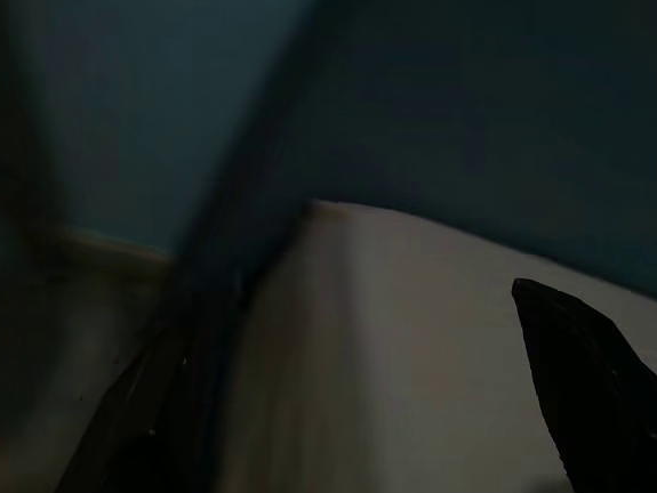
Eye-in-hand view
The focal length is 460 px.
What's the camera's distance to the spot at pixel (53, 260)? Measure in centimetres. Somewhere near 81.8 centimetres.
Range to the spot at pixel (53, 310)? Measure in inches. Around 33.1 inches.
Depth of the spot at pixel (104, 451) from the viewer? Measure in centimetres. Around 6.7 centimetres.
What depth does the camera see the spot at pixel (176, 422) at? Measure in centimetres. Around 7.5 centimetres.
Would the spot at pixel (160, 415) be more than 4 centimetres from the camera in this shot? yes
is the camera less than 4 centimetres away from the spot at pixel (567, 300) no
